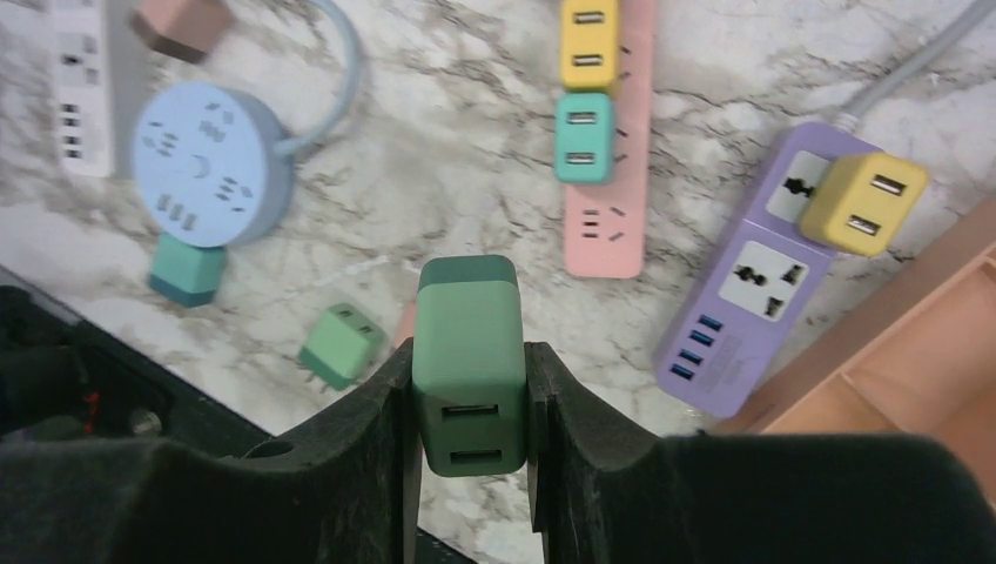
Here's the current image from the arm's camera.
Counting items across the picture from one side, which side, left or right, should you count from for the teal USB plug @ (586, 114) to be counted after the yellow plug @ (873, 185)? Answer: Right.
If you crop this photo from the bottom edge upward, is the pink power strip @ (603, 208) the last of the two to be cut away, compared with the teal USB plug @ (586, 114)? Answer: No.
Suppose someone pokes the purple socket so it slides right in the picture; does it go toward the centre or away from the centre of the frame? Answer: Away from the centre.
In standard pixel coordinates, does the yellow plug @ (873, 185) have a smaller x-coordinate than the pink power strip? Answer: No.
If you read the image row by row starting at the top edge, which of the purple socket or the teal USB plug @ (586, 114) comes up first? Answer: The teal USB plug.
